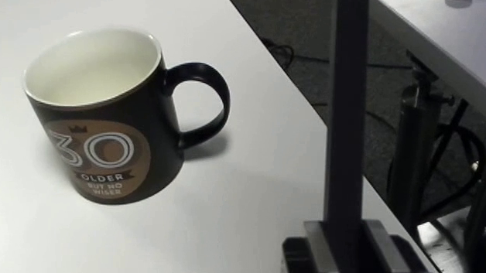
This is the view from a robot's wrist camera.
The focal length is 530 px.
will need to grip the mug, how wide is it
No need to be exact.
11 cm
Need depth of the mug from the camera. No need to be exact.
38 cm
